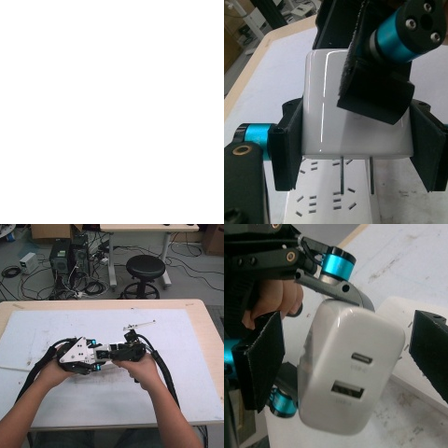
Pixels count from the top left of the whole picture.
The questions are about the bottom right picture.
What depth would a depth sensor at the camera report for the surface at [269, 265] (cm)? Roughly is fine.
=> 9cm
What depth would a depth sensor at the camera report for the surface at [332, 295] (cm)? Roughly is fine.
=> 8cm
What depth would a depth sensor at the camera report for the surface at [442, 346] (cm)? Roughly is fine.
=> 10cm
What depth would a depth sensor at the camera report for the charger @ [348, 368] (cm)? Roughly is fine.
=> 6cm
